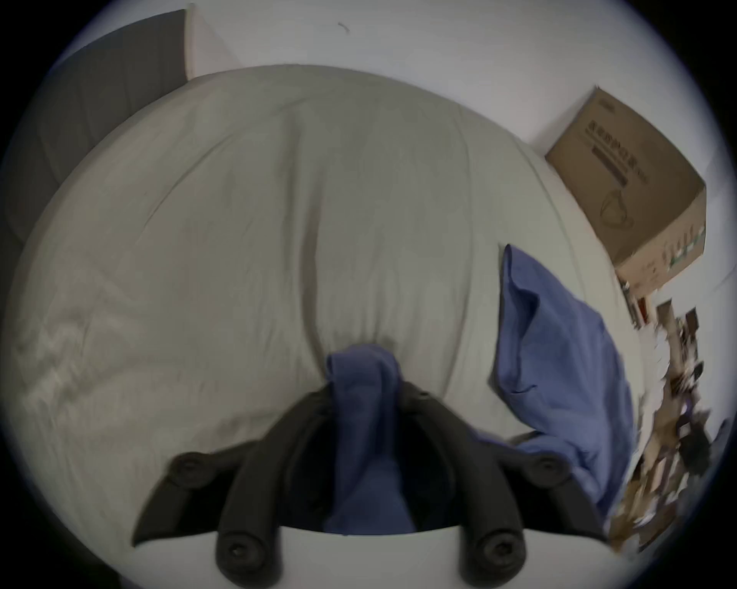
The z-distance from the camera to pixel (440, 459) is 0.055 m.
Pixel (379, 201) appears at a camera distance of 0.166 m.
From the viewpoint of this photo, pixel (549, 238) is 0.236 m away.
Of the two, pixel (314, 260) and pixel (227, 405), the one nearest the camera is pixel (227, 405).
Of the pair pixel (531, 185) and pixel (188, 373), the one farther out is pixel (531, 185).
